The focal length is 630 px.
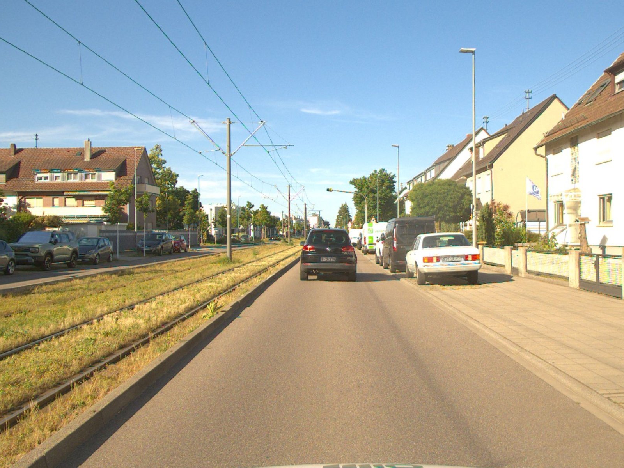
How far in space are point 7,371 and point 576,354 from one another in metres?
6.60

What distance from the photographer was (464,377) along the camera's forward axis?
671 cm

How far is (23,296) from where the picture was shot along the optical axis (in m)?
15.7

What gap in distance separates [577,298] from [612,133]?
15.9m

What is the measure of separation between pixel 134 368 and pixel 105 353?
4.45 ft

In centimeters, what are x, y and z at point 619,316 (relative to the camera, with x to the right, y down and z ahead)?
(521, 134, 1046)

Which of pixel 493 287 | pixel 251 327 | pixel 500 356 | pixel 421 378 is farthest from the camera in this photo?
pixel 493 287

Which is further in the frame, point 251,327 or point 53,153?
point 53,153

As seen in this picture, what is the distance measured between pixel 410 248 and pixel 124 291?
908cm

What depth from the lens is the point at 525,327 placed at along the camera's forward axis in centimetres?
979

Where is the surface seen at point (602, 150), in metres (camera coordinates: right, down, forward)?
(13.01, -3.58, 27.67)

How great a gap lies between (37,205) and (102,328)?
71.9 m

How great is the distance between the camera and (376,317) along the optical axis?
1143cm

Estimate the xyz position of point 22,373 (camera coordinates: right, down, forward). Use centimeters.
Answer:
(-311, 143, 693)

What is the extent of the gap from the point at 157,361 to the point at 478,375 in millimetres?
3462

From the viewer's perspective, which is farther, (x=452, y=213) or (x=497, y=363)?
(x=452, y=213)

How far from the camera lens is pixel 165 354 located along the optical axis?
7203 mm

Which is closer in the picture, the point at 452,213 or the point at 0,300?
the point at 0,300

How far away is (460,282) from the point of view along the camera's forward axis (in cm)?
1836

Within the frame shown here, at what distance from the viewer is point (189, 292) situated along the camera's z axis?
15.9 meters

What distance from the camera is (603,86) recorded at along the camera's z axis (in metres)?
31.7

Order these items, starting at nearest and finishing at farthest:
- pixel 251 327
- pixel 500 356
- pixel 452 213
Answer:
pixel 500 356 < pixel 251 327 < pixel 452 213

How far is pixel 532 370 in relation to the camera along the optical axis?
22.7ft
